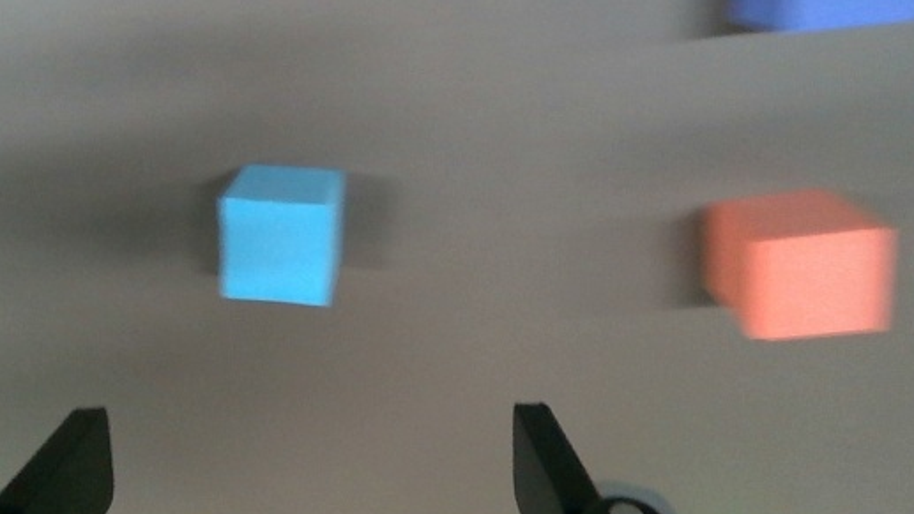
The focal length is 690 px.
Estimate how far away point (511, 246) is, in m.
0.42
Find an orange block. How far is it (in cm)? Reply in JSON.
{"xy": [796, 262], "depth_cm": 35.5}
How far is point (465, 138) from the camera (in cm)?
40.5
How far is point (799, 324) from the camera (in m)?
0.37
